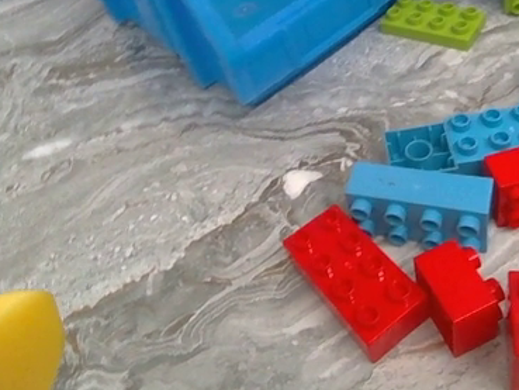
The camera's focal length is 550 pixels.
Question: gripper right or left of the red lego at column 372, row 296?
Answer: Left.

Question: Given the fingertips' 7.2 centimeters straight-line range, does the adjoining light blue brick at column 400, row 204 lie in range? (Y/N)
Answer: N.

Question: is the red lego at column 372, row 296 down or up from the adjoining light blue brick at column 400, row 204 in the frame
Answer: Down.

